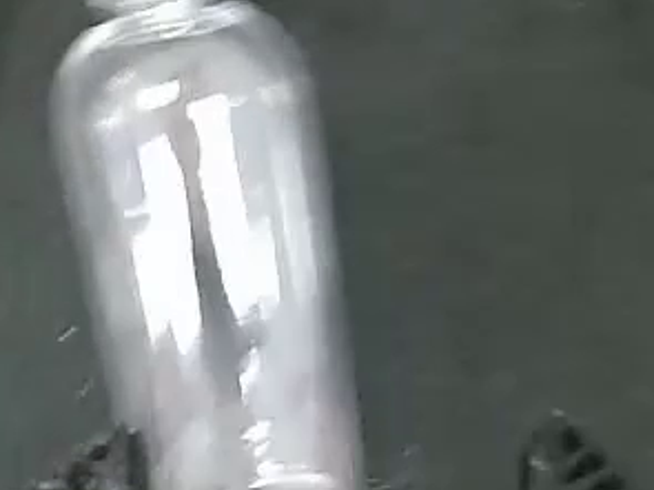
Relative to the camera, is the point at (x=539, y=78) nearer than the point at (x=43, y=14)?
A: Yes
B: No
B

Say the depth of the point at (x=25, y=295).
A: 180 mm
B: 48 mm
C: 92 mm
A

How much distance separates the camera from the point at (x=610, y=25)?
A: 408 mm
B: 206 mm
B

What's the length of the vector from the point at (x=25, y=295) to the point at (x=539, y=78)?
A: 106 mm
B: 224 mm
C: 470 mm
A

